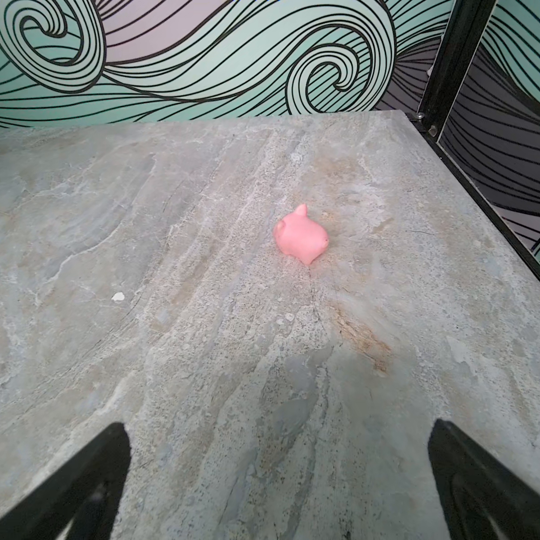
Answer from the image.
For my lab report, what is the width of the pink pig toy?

3.3 centimetres

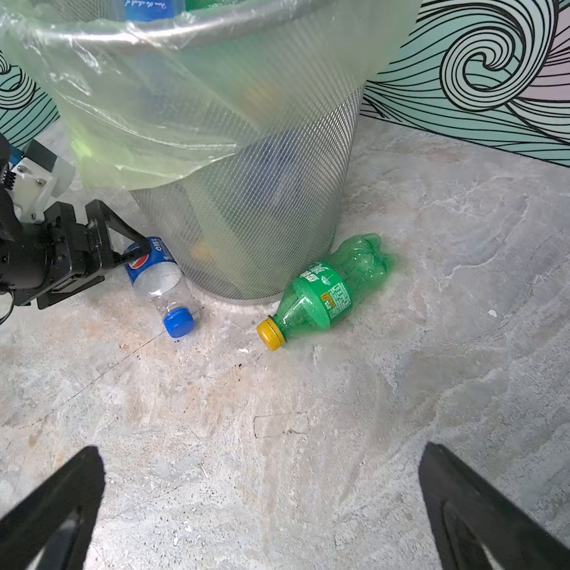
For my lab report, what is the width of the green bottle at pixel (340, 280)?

5.6 centimetres

